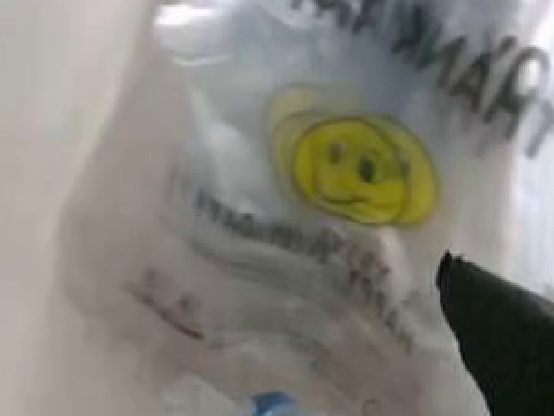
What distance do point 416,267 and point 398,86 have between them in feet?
0.330

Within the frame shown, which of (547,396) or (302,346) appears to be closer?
(547,396)

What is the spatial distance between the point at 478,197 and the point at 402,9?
4.32 inches

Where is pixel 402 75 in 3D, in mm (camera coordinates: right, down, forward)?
(87, -71, 459)

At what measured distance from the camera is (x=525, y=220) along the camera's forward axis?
0.432 meters

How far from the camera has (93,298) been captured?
433 mm

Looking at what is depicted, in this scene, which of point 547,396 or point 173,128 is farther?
point 173,128

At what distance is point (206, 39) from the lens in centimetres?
38.9

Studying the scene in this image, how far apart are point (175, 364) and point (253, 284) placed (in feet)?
0.256

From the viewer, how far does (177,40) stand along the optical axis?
0.385 m

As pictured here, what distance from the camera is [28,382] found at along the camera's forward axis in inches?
19.70

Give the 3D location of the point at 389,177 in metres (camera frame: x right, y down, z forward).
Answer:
(0.082, -0.017, 0.477)

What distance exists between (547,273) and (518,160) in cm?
5.9

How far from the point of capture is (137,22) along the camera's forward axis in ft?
1.335

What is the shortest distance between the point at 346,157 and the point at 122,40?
17.7 cm

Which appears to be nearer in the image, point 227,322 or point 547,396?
point 547,396

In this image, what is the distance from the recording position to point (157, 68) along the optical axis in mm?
388

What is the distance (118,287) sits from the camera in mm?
429

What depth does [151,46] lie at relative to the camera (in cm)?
38.6

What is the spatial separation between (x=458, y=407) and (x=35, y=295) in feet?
1.091

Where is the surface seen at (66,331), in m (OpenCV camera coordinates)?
(-0.184, 0.080, 0.490)
